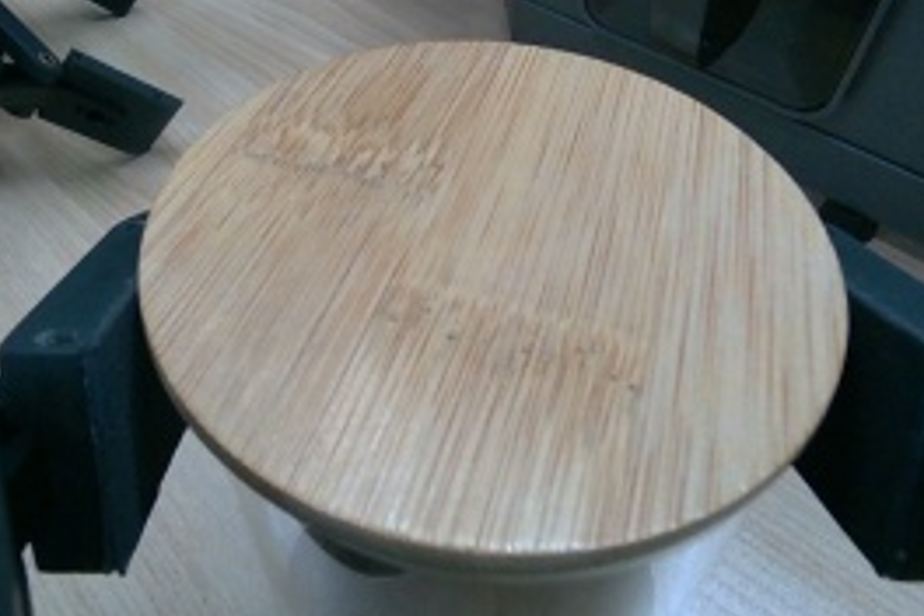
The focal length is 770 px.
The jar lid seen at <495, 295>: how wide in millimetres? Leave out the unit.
64
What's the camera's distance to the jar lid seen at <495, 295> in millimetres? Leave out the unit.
69
